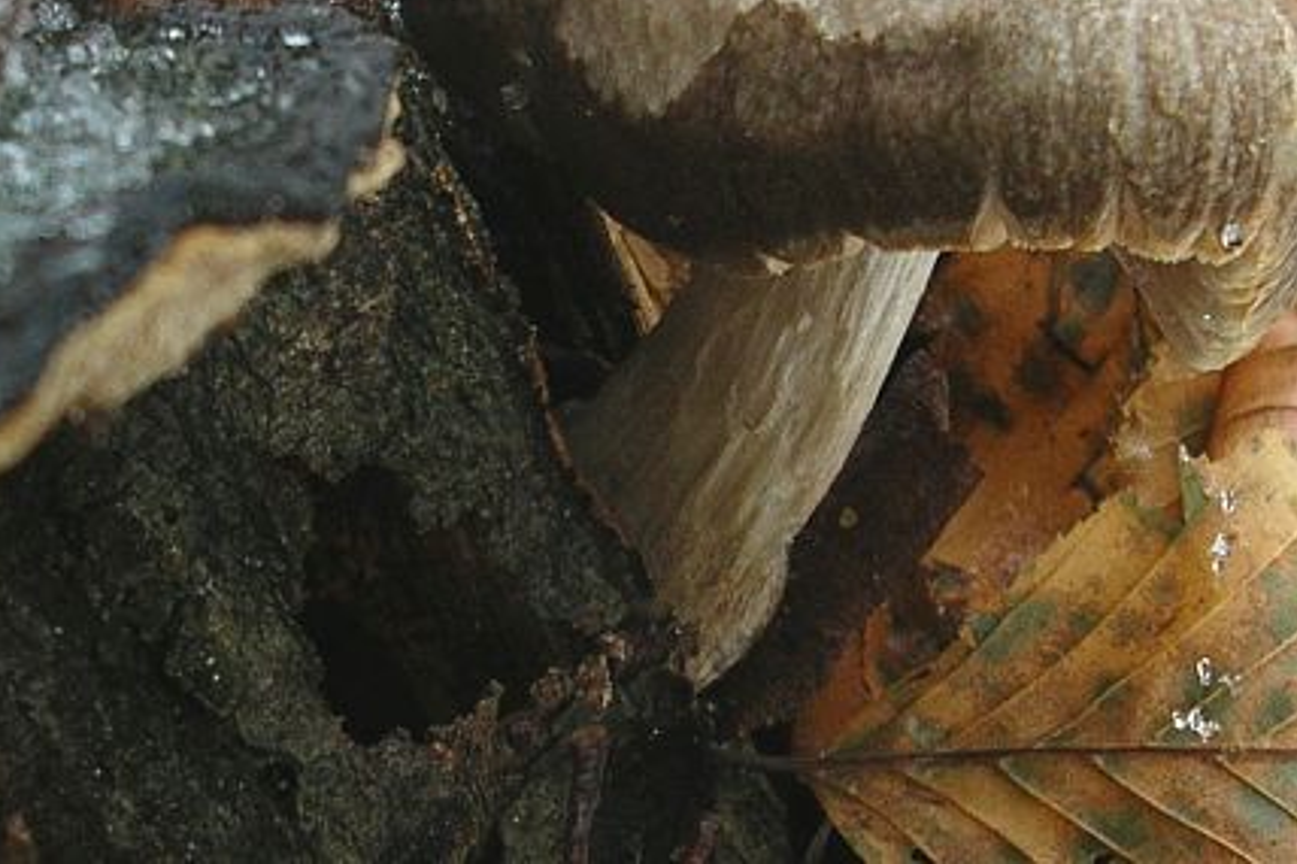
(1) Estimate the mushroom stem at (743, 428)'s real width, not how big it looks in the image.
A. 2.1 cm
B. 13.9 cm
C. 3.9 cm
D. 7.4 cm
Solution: A. 2.1 cm
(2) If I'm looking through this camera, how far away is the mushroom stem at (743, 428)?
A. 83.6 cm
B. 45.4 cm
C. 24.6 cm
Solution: C. 24.6 cm
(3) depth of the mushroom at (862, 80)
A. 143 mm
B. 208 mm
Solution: B. 208 mm
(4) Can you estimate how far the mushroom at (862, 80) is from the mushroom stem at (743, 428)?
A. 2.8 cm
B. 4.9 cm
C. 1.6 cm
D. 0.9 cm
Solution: B. 4.9 cm
